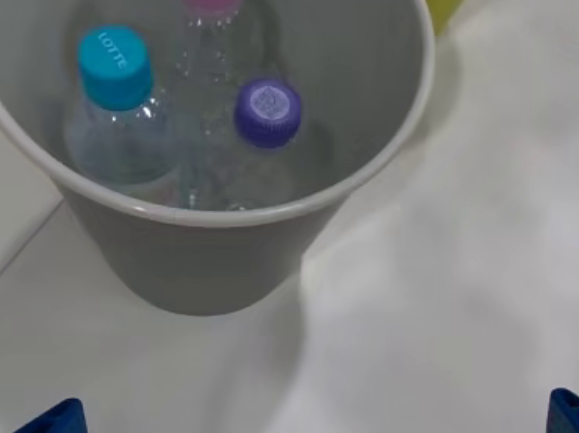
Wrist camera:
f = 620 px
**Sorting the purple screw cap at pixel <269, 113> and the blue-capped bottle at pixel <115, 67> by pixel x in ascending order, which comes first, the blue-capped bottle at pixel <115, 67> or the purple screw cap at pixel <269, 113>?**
the blue-capped bottle

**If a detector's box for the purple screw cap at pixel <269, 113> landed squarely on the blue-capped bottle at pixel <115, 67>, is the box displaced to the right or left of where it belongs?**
left

